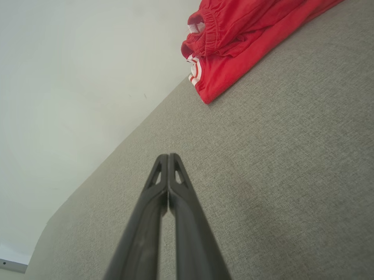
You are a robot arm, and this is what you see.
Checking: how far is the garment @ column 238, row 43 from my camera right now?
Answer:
Measured from the camera, the garment @ column 238, row 43 is 22.7 cm away.
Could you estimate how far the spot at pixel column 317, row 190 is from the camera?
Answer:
The camera sees the spot at pixel column 317, row 190 at a depth of 12.0 cm.
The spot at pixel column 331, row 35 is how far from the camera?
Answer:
The z-distance from the camera to the spot at pixel column 331, row 35 is 17.8 cm.
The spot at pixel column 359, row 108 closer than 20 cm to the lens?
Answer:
yes
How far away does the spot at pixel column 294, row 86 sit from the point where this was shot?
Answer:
The spot at pixel column 294, row 86 has a depth from the camera of 17.1 cm.
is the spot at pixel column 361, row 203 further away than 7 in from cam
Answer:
no
